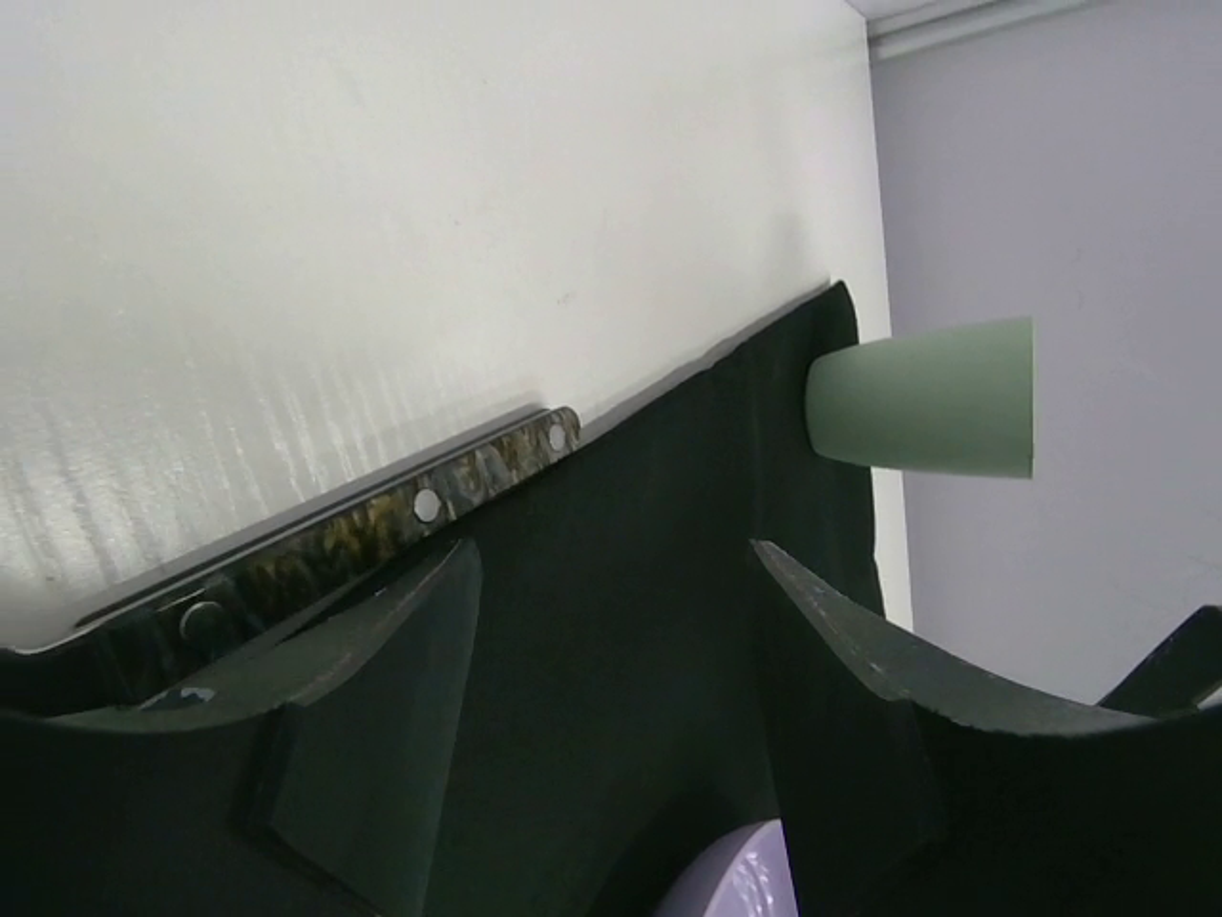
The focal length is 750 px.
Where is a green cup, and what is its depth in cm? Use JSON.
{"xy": [940, 400], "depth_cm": 35.0}
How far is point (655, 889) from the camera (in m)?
0.23
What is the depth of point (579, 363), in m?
0.20
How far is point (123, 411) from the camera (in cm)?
10.0
